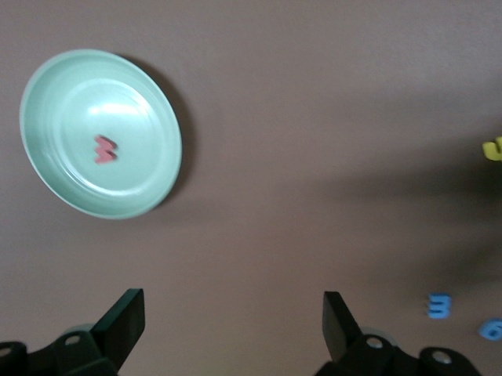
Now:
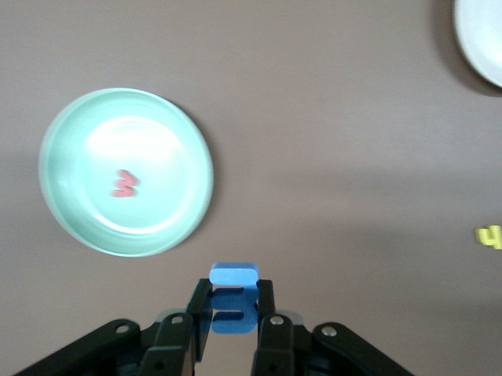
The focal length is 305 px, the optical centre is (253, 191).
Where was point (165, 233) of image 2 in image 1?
[150, 192]
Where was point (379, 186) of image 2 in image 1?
[363, 116]
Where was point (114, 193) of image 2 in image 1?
[97, 160]
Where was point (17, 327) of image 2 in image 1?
[47, 288]
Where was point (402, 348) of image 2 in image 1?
[406, 280]
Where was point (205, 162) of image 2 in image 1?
[172, 116]
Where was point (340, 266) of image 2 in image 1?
[330, 205]
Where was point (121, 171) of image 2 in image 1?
[99, 137]
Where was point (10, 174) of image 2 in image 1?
[2, 154]
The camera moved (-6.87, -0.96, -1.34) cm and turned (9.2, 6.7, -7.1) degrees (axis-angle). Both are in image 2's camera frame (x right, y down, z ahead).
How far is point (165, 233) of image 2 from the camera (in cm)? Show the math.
Same point in image 1: (150, 192)
Lens distortion: small
Corrected for the turn = (150, 192) rotated by (-9.2, -6.7, 7.1) degrees = (105, 227)
Disparity in x = 105 - 165 = -60 px
Pixels from centre = 105 - 253 = -148 px
Depth = (focal length · move right - pixels from centre · move ahead) / disparity = (305 · (-6.87) - (-148) · (-1.34)) / (-60) = (-2095.35 - 198.32) / (-60) = -2293.67 / (-60) = 38.2 cm
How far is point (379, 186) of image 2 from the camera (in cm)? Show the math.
Same point in image 1: (363, 116)
Lens distortion: small
Corrected for the turn = (363, 116) rotated by (-9.2, -6.7, 7.1) degrees = (327, 179)
Disparity in x = 327 - 379 = -52 px
Pixels from centre = 327 - 253 = 74 px
Depth = (focal length · move right - pixels from centre · move ahead) / disparity = (305 · (-6.87) - 74 · (-1.34)) / (-52) = (-2095.35 - (-99.16)) / (-52) = -1996.19 / (-52) = 38.4 cm
